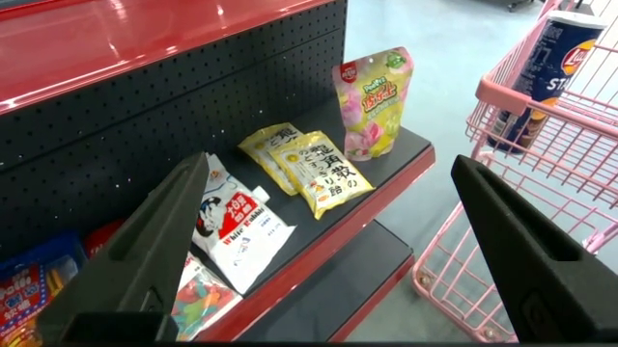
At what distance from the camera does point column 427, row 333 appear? Its depth is about 902 mm.
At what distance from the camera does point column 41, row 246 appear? Its depth is about 501 mm.
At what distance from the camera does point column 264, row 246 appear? Its depth is about 510 mm.
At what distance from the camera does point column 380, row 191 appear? Its depth is about 611 mm.
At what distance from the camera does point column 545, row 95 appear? Its depth is about 456 mm.
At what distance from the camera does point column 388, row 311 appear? Its depth is about 935 mm.
